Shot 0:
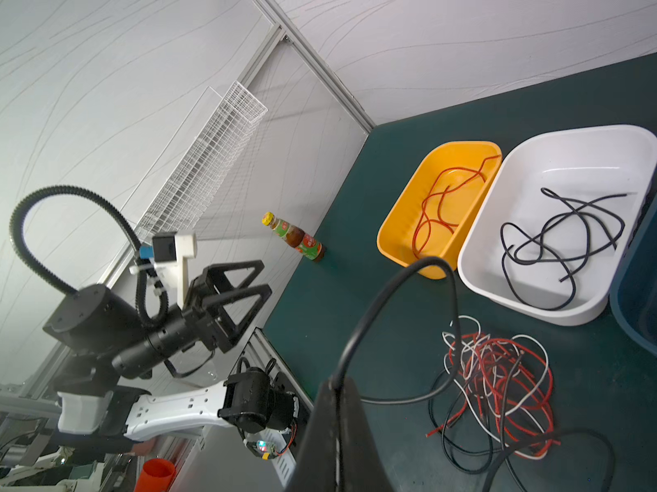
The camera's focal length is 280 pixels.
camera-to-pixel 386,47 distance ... 65.9 cm
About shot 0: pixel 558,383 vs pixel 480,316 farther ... pixel 480,316
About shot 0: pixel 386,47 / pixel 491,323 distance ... 62.7 cm
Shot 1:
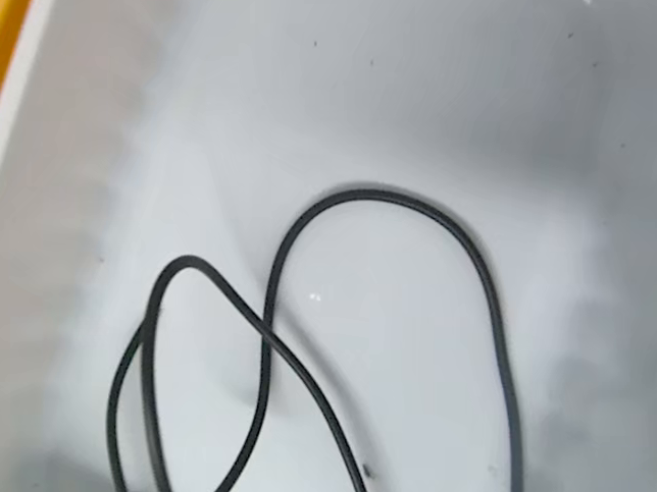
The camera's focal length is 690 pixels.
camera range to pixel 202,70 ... 21.0 cm
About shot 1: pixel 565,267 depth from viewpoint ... 20.6 cm
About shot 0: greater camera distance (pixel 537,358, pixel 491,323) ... pixel 491,323
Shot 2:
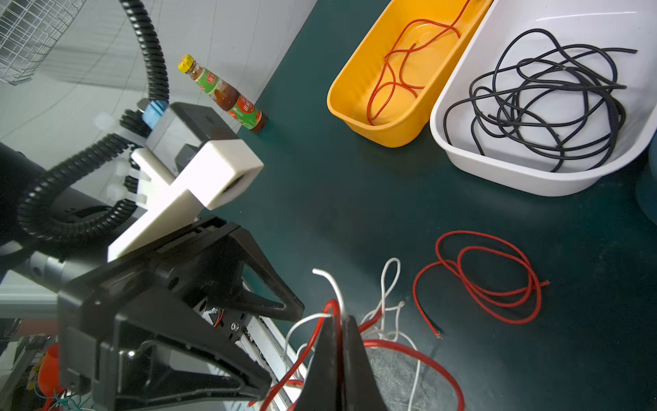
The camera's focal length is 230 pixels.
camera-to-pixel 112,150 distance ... 11.1 cm
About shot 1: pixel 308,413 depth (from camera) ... 21.1 cm
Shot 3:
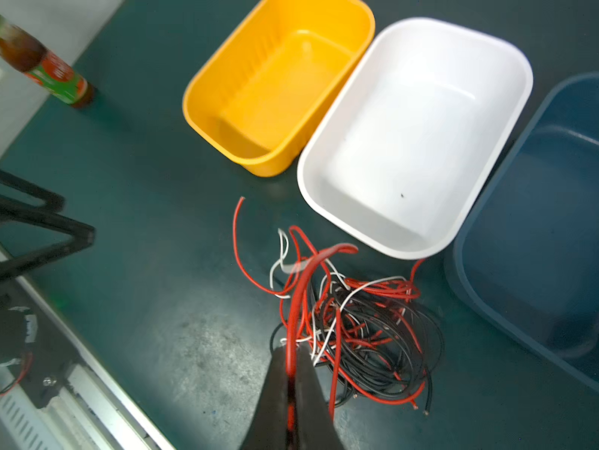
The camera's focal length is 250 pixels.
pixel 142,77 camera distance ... 43.3 cm
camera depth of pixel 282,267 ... 31.2 cm
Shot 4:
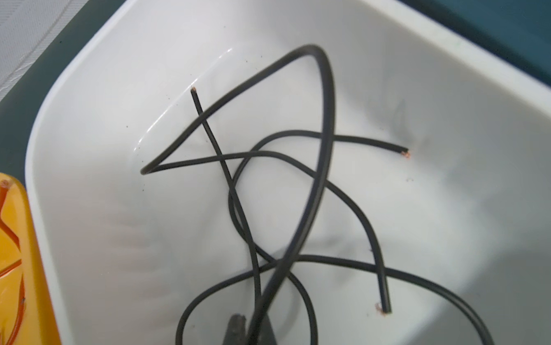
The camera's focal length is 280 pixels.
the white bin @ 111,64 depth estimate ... 15.5 cm
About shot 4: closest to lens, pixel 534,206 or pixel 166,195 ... pixel 534,206
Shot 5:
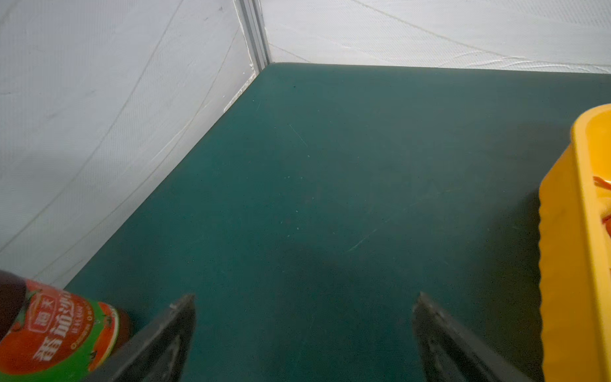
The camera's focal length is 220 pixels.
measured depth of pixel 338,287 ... 17.8 cm
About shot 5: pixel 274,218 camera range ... 22.5 cm
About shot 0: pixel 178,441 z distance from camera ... 87.8 cm
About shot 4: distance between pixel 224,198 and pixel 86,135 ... 9.4 cm
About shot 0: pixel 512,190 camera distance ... 42.0 cm
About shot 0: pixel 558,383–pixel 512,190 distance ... 25.5 cm
